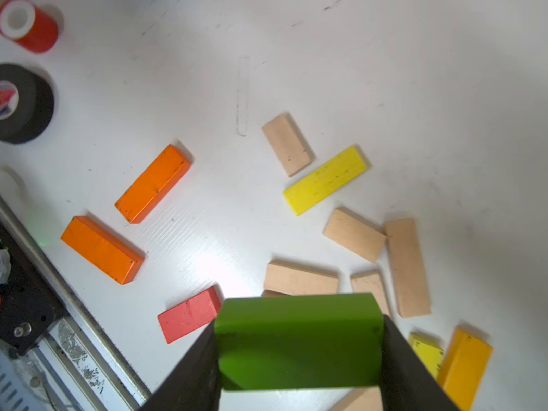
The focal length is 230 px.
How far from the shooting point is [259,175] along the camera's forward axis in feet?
0.854

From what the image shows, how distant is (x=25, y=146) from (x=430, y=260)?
0.480m

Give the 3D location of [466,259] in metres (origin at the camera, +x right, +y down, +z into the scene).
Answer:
(0.202, 0.053, 0.228)

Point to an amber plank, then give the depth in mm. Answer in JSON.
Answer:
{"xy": [464, 366], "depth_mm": 214}

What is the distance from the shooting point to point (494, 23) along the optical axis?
0.239m

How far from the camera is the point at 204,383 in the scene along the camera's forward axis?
0.080 meters

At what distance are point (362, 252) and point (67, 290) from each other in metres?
0.331

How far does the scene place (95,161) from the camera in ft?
0.936

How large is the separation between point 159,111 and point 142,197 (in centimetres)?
9.7

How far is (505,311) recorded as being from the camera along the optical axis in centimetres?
22.0

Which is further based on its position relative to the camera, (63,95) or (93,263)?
(63,95)

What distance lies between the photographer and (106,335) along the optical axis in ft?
0.889

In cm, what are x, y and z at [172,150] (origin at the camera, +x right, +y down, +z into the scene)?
(-10.9, -5.6, 25.9)

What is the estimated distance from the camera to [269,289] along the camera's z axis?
244 mm

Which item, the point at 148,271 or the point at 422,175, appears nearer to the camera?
the point at 422,175

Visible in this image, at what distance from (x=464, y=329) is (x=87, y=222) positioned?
41.7 cm

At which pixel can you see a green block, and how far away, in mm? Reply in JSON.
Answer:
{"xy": [296, 348], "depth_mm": 80}

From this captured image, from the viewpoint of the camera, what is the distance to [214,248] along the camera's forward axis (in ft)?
0.856

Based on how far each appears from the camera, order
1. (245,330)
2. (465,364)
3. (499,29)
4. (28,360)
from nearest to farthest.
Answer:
(245,330), (465,364), (499,29), (28,360)
